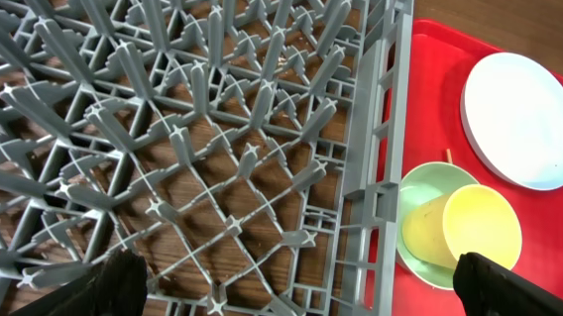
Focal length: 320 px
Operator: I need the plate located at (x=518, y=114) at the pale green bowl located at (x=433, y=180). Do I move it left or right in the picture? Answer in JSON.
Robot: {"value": "left"}
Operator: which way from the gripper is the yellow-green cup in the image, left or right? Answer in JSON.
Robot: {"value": "right"}
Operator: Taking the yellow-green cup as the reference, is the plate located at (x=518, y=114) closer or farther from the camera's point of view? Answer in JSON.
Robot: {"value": "farther"}
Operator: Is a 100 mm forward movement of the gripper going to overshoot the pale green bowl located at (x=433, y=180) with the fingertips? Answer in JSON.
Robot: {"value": false}
